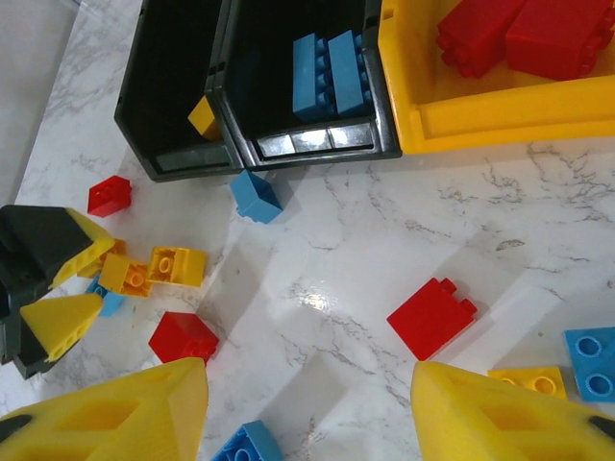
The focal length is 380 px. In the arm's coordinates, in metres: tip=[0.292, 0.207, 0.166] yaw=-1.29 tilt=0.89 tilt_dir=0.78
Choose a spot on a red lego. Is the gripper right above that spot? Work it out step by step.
Red lego: at (432, 318)
Spot straight below the gripper: (446, 368)
Offset right in the picture ≈ 0.000 m
Offset up in the picture ≈ 0.027 m
Picture right, in the arm's axes = (cos(yaw), sin(yaw)) = (cos(-1.29), sin(-1.29)) = (0.277, -0.961)
Picture up, in the arm's axes = (-sin(yaw), cos(yaw)) = (0.961, 0.277)
Move = offset right * picture right + offset up * picture up = 0.000 * (0.277, -0.961) + 0.027 * (0.961, 0.277) = (0.026, 0.007) m
Target = tip + move = (0.292, 0.207) + (0.026, 0.007) = (0.318, 0.214) m
Distance to move = sqrt(0.026^2 + 0.007^2) = 0.027 m
Lined up (within 0.02 m)? 0.027 >= 0.02, so no
